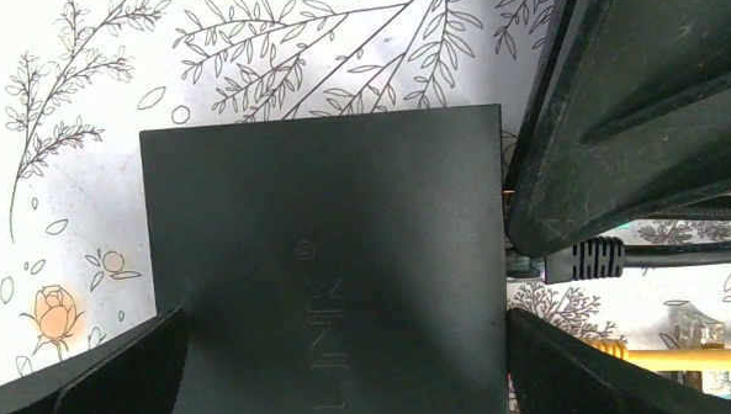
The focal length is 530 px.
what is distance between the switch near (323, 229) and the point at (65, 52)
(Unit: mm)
111 mm
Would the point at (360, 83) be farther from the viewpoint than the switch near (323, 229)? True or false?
True
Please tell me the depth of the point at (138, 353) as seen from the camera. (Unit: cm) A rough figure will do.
11 cm
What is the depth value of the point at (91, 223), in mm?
178 mm
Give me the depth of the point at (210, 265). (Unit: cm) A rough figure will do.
15 cm
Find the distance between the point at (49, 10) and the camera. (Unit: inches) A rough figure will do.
7 in
